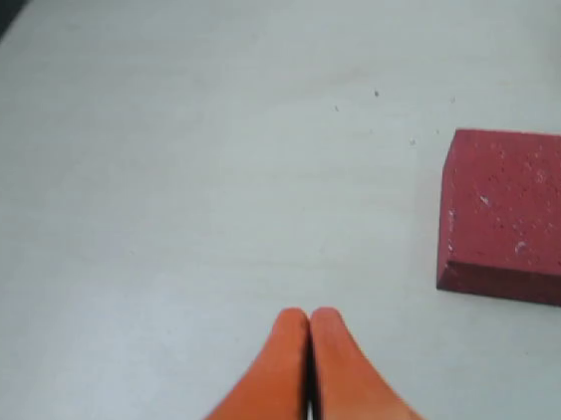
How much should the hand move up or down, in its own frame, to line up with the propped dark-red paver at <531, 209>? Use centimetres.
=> It's 4.0 centimetres down in the gripper's frame.
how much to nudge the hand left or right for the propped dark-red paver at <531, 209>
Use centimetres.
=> 15.2 centimetres to the right or so.
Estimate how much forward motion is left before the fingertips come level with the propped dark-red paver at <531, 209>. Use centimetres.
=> Roughly 21.3 centimetres.
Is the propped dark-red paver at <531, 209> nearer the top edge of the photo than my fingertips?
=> Yes.
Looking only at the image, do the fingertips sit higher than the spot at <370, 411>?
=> Yes.
